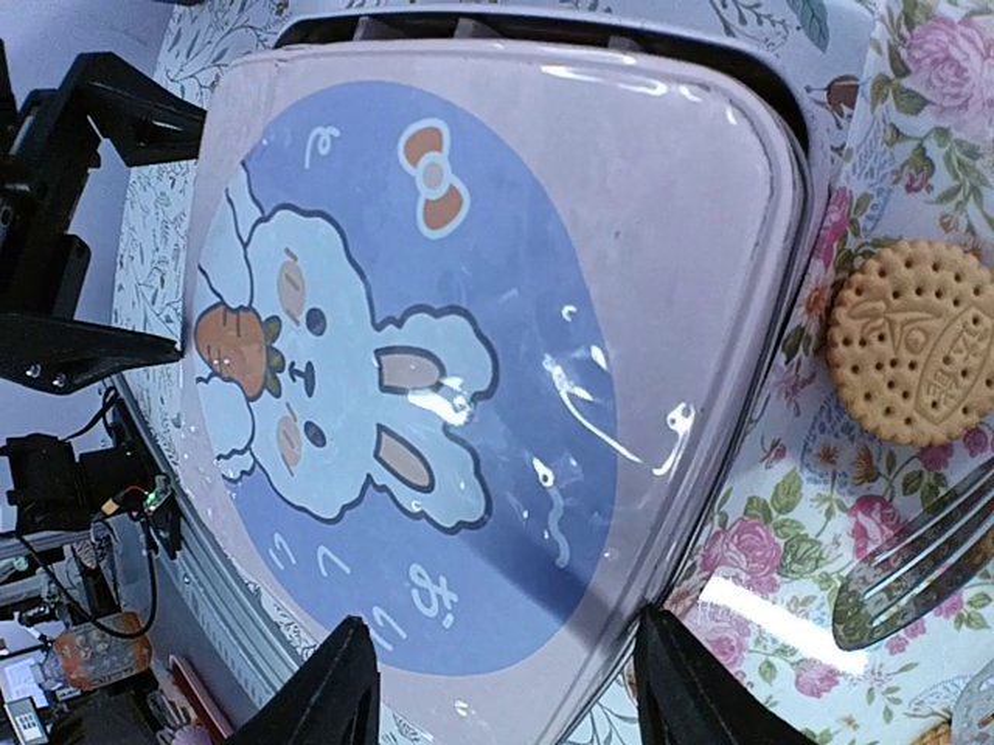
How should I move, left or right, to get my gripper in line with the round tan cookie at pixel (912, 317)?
Right
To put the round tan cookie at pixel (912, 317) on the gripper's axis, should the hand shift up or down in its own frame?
Up
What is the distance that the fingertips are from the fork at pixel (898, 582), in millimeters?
Approximately 86 millimeters
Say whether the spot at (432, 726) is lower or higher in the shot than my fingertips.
Lower
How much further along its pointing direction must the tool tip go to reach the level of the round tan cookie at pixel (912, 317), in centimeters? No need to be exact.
Approximately 3 centimeters
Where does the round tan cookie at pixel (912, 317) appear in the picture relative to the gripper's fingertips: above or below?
Above
